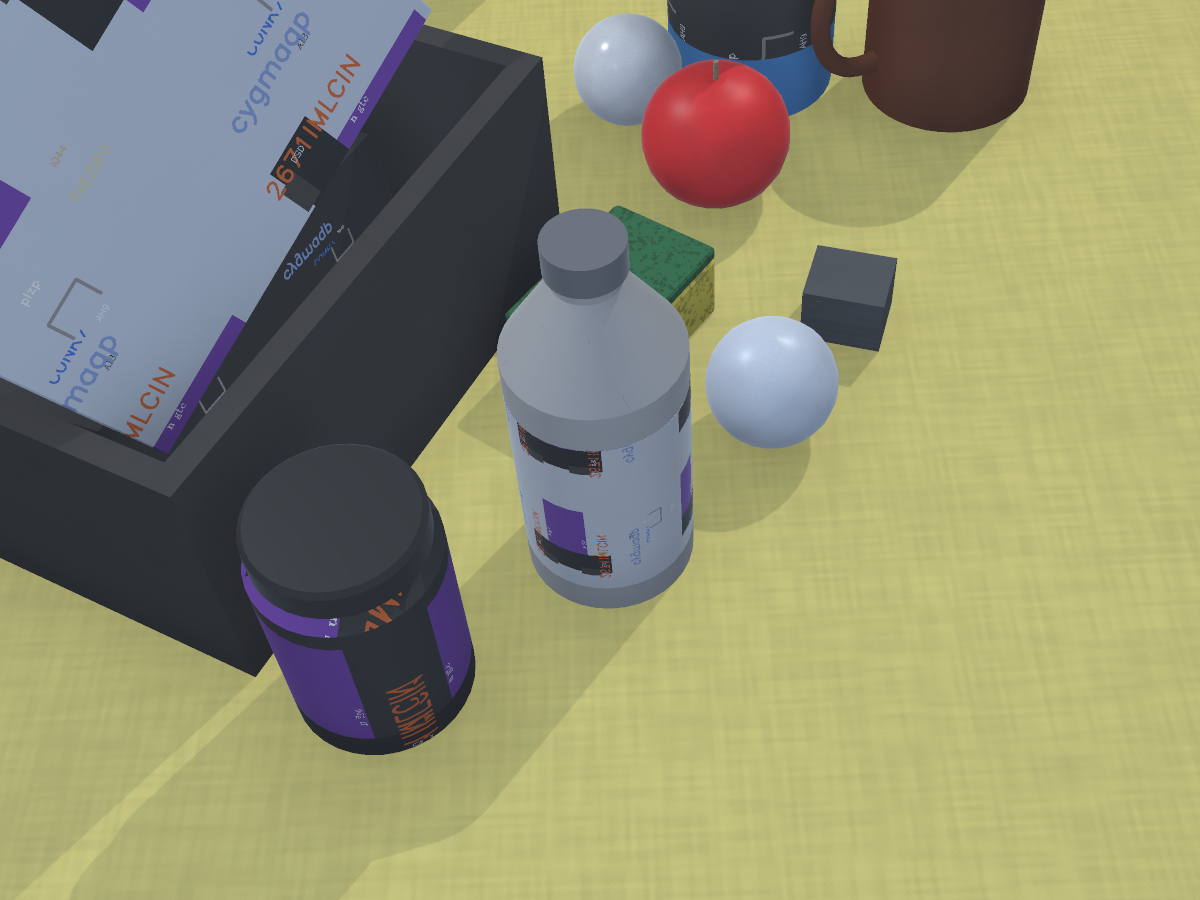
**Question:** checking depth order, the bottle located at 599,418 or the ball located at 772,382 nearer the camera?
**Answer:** The bottle

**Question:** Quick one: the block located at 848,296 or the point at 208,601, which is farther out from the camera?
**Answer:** The block located at 848,296

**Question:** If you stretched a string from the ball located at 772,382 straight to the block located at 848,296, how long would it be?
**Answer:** Approximately 3.2 inches

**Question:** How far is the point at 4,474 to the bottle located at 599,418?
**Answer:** Approximately 9.1 inches

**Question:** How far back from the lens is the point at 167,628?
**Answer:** Approximately 23.9 inches

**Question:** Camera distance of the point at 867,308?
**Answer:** Approximately 26.3 inches

